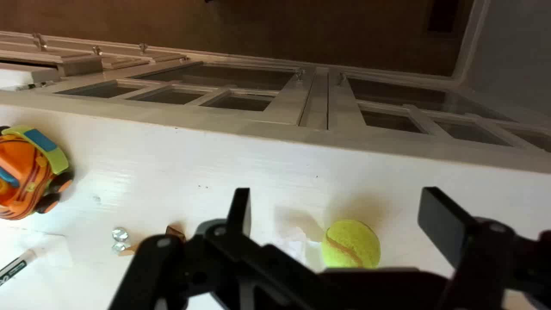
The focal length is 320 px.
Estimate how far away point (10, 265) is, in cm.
43.3
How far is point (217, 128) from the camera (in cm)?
36.0
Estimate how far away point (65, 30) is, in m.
1.447
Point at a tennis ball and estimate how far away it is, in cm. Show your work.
Position in the image: (351, 246)
Edge pixels: (320, 243), (380, 244)
Size in pixels = √((380 - 320)² + (244 - 243)²) = 60 px
Actual size ≈ 6.4 cm
Depth = focal length × actual size / size in pixels = 320 × 6.4 / 60 = 34.1 cm
